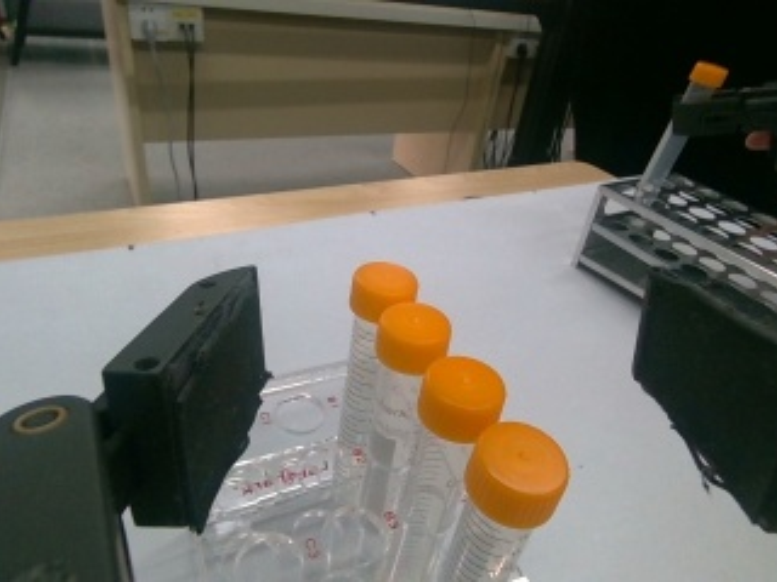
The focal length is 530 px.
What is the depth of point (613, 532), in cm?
23.8
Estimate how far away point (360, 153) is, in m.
2.554
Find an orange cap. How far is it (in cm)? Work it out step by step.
Position in the image: (518, 471)
Opposite edges: (494, 520), (538, 431)
Size in the image = √((538 − 494)² + (520 − 431)²) = 99 px
True size ≈ 2.2 cm
Depth = focal length × true size ÷ size in the image = 530 × 2.2 ÷ 99 = 11.8 cm
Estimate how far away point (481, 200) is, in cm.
53.1
